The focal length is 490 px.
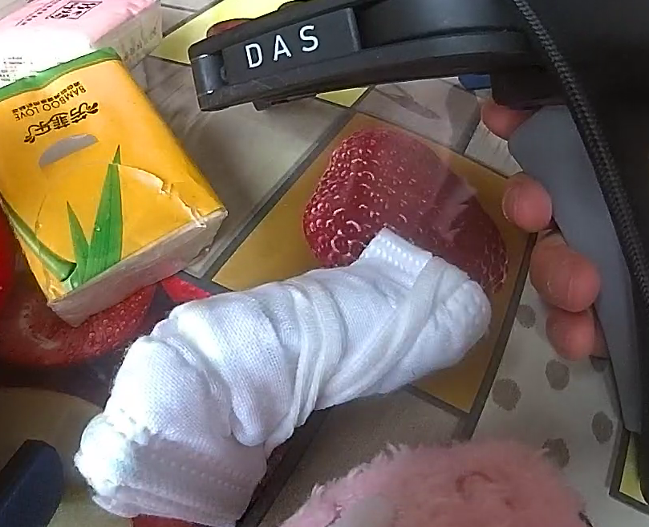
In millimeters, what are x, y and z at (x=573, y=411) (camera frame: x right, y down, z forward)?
(70, 38, 120)

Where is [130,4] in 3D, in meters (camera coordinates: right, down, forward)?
(-0.074, -0.107, 0.169)

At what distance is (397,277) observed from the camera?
3.95 inches

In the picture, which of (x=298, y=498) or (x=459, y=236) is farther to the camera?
(x=459, y=236)

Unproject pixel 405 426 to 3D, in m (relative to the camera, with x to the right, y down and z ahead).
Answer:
(0.021, 0.039, 0.116)

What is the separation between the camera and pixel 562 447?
0.11 m

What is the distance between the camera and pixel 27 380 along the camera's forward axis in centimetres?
11.3

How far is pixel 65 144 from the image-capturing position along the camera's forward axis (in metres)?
0.12

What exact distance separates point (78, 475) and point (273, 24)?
116 mm

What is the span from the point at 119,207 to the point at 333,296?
6.0 cm

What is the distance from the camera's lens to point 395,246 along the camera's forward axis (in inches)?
4.27

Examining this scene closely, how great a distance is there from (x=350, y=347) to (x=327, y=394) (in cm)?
1.0

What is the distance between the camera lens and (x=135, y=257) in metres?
0.11

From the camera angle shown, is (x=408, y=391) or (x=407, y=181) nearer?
(x=408, y=391)

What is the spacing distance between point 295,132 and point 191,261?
0.07m

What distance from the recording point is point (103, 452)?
2.54 inches

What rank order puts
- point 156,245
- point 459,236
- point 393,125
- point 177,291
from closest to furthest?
point 156,245 → point 177,291 → point 459,236 → point 393,125

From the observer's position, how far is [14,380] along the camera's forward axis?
4.43 inches

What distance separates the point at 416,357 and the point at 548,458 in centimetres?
5.3

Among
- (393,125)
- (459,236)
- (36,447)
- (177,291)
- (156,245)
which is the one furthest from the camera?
(393,125)

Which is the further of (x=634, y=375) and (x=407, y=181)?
(x=407, y=181)

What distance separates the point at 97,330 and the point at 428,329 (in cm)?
8.9

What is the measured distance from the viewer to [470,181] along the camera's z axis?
0.581 ft
